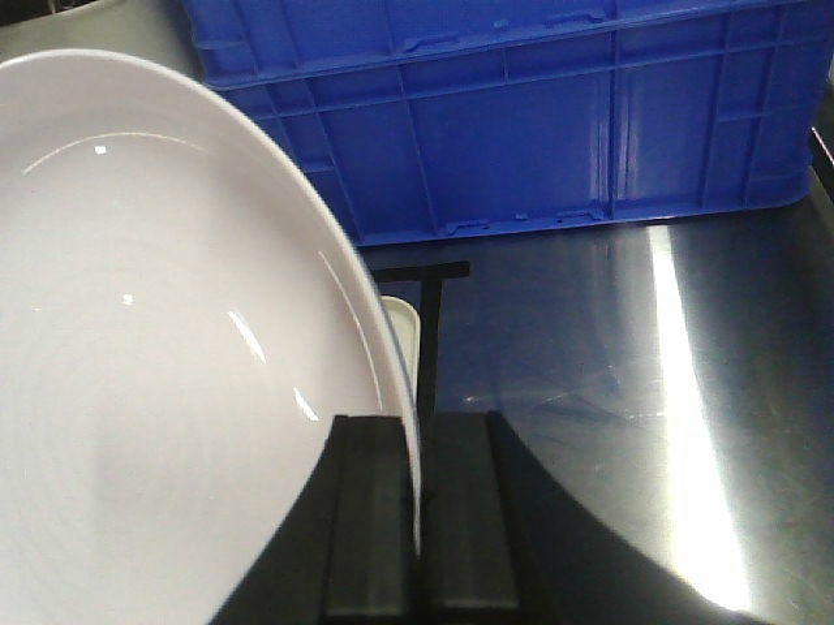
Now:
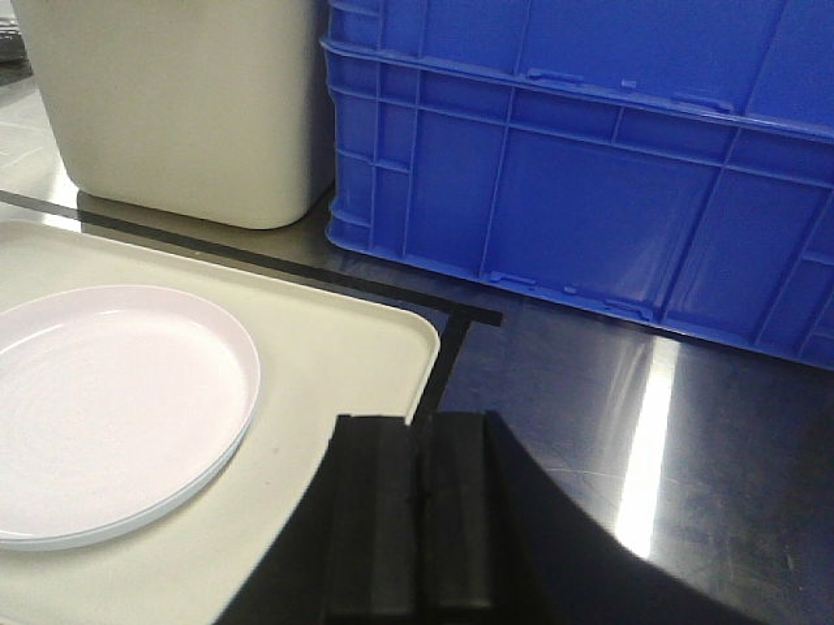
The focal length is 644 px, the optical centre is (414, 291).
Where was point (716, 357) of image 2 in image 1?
[672, 231]
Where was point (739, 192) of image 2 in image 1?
[639, 83]
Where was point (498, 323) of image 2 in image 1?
[467, 273]
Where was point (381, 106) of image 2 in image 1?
[283, 120]
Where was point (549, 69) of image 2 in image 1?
[422, 35]
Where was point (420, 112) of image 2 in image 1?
[321, 114]
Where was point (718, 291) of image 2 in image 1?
[653, 172]
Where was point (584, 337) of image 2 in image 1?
[548, 257]
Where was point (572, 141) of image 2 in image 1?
[470, 91]
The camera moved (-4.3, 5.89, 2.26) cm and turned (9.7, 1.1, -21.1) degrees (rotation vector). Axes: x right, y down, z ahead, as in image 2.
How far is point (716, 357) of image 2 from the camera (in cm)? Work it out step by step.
Match in image 1: (672, 231)
Lens distortion: small
With the camera's turn undone = (672, 231) rotated by (-9.7, -1.1, 21.1) degrees = (645, 433)
Parallax in y = 433 - 357 = 76 px
Pixels from centre = 433 - 291 = 142 px
Depth = (focal length * move down - pixels from centre * move ahead) / parallax = (644 * 5.89 - 142 * 2.26) / 76 = (3793.16 - 320.92) / 76 = 3472.24 / 76 = 45.7 cm
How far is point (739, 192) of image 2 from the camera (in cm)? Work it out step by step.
Match in image 1: (639, 83)
Lens distortion: small
With the camera's turn undone = (639, 83) rotated by (-9.7, -1.1, 21.1) degrees = (658, 285)
Parallax in y = 285 - 192 = 93 px
Pixels from centre = 285 - 291 = -6 px
Depth = (focal length * move down - pixels from centre * move ahead) / parallax = (644 * 5.89 - (-6) * 2.26) / 93 = (3793.16 - (-13.56)) / 93 = 3806.72 / 93 = 40.9 cm
